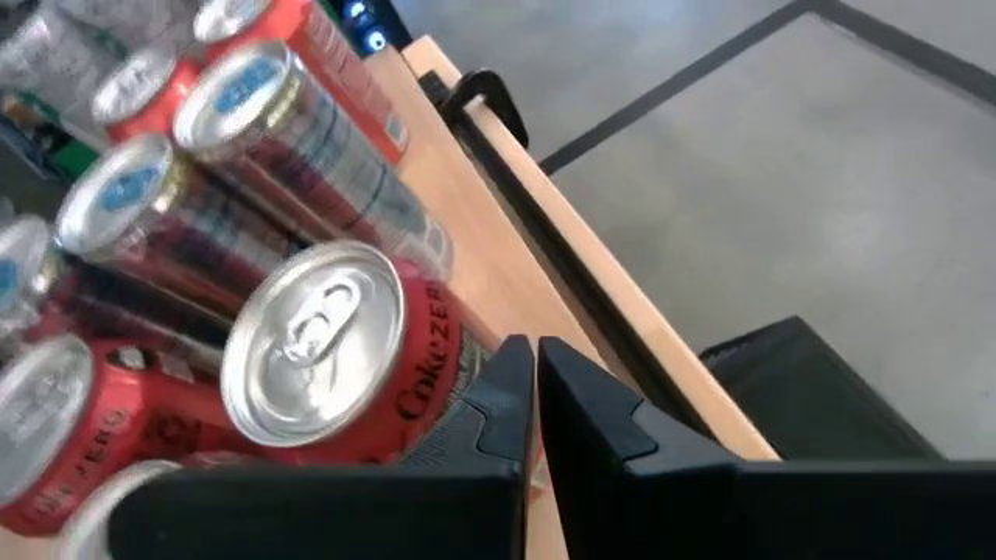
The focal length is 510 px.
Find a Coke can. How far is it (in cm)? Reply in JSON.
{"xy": [143, 91], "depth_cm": 24.9}
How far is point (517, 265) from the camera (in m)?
0.262
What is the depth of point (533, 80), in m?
1.825
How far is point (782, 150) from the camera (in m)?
1.310
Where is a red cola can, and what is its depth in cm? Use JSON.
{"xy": [361, 347], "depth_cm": 12.2}
